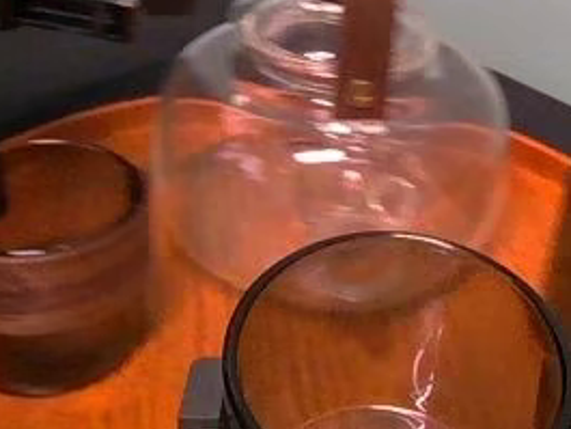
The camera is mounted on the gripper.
For this image, determine the depth of the point at (457, 236). Reply in plain English.
=> Looks like 12.1 in.
The point at (46, 87) vs the point at (556, 363), which is nearer the lens? Reply in plain English.
=> The point at (556, 363) is nearer.
Judging from the image, how far is the point at (214, 115) from the point at (457, 236)? Reply in plain English.
=> It's about 3.9 in.
Tell me how far into the scene the point at (220, 89) sits, measured from the camera. Reply in plain English.
=> 12.3 in, roughly.
Checking: how far is the point at (214, 115) from my camera right now? Reply in plain English.
=> I'd say 12.2 in.
For this image, determine the depth of the point at (360, 139). Reply in plain English.
=> 11.2 in from the camera.
Work out how far the point at (268, 104) is from the camera's viewpoint. Reply in plain English.
=> Looks like 11.8 in.
